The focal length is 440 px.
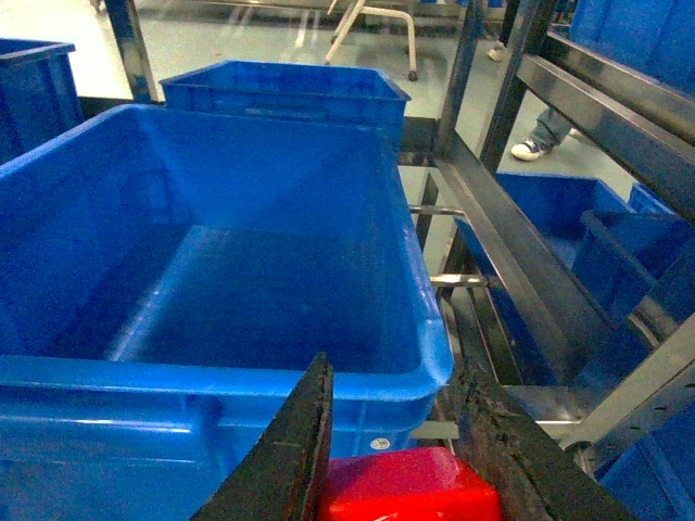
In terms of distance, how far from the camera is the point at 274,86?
916 millimetres

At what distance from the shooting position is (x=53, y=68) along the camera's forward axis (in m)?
0.83

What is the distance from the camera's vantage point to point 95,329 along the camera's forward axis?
0.44 metres

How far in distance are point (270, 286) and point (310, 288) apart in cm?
4.7

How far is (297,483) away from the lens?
2.58 inches

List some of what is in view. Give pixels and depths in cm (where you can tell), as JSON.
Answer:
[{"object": "dark blue crate", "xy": [216, 373]}, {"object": "red block", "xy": [409, 485], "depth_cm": 7.5}, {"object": "shelf", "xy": [512, 293], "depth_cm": 57.5}]

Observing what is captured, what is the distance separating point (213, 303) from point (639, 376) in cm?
41.7

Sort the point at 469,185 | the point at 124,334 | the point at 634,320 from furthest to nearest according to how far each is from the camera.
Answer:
1. the point at 469,185
2. the point at 124,334
3. the point at 634,320

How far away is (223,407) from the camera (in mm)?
187

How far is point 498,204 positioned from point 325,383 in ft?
2.24

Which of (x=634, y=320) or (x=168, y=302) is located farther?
(x=168, y=302)

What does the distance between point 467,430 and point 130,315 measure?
0.46 m

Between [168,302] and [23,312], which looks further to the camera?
[168,302]

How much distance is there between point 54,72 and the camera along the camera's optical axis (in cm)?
83.5

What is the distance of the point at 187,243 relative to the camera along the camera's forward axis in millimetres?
581

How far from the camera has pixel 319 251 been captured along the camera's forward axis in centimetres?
59.9

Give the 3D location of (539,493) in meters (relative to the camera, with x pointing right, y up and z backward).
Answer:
(0.027, -0.033, -0.064)

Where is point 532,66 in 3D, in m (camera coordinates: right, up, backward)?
(0.337, 0.385, -0.815)
